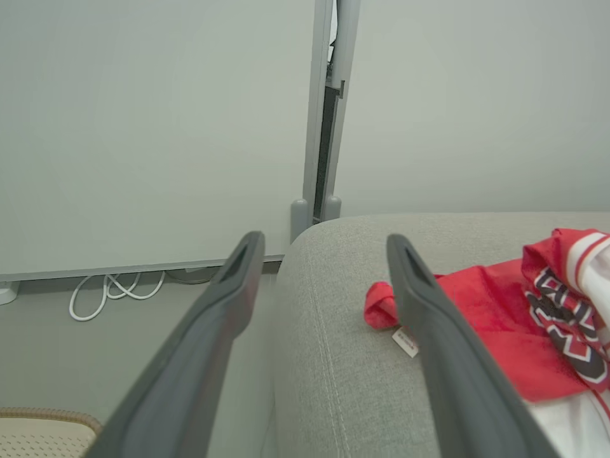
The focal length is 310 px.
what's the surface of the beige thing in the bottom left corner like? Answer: dotted, with a braided-looking rim
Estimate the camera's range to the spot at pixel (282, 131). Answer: About 0.620 m from the camera.
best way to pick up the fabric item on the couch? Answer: Pinch a loose fold of the fabric and lift slowly so it doesn't snag or drag.
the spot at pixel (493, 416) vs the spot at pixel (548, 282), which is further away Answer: It's the spot at pixel (548, 282).
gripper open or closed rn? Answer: open
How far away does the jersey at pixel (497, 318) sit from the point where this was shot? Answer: About 0.254 m from the camera.
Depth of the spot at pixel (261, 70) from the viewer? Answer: Approximately 0.553 m.
